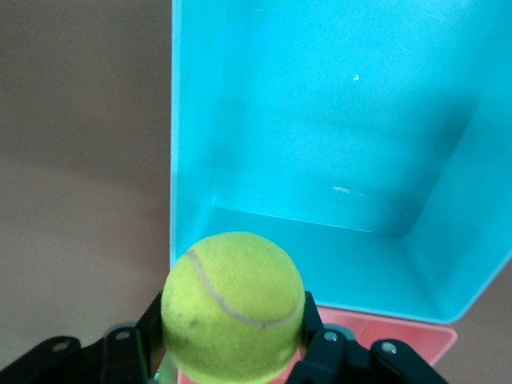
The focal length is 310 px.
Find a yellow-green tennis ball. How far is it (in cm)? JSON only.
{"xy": [234, 307], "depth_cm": 11.8}
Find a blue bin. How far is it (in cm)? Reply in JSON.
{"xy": [320, 144], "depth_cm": 29.7}
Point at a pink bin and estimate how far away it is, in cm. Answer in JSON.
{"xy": [384, 330], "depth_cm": 36.4}
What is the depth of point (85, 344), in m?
0.481
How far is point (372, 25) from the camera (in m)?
0.243
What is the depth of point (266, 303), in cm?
12.0
